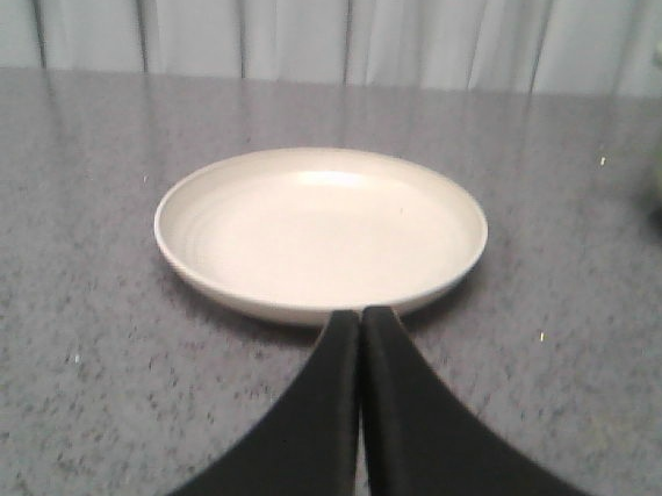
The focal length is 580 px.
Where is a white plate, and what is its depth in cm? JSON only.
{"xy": [287, 235], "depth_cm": 36.8}
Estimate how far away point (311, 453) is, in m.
0.069
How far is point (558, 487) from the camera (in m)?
0.062
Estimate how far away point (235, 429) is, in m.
0.236
